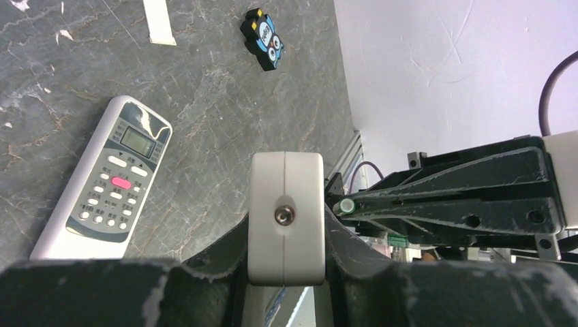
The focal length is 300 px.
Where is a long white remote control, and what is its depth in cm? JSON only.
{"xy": [89, 228], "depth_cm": 20.0}
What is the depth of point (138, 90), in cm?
24.9
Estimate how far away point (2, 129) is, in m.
0.174
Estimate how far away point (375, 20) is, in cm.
66.2
